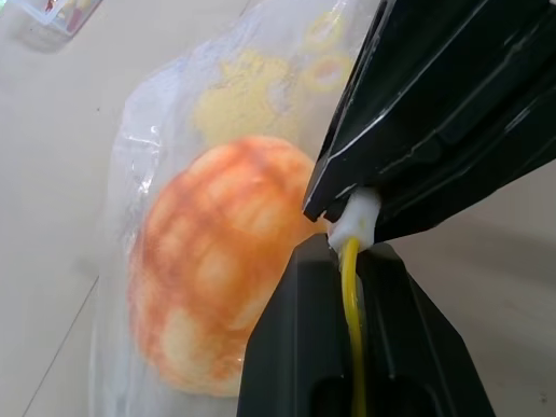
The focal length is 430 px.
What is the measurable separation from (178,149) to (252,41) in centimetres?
6.3

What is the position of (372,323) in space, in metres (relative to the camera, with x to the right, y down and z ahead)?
(0.014, 0.018, 0.064)

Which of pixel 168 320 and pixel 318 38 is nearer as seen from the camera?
pixel 168 320

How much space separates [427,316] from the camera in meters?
0.06

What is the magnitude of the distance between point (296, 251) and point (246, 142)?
0.08 meters

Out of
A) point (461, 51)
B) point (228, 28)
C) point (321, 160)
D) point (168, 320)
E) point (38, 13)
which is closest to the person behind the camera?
point (461, 51)

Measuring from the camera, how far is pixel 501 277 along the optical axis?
114 millimetres

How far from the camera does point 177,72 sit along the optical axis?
22.5cm

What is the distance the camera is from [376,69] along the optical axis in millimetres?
67

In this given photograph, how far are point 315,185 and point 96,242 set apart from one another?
0.16 meters

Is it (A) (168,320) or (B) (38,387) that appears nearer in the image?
(A) (168,320)

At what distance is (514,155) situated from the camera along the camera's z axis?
0.211 ft

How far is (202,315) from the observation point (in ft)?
0.41

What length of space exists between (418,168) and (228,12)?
7.40 inches

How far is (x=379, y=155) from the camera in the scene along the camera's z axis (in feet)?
0.23

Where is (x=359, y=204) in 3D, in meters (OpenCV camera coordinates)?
(0.015, -0.001, 0.076)

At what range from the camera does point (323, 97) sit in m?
0.17

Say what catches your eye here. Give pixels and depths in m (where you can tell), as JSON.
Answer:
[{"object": "orange snack", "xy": [222, 253], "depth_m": 0.121}, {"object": "clear plastic bag", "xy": [158, 135]}]
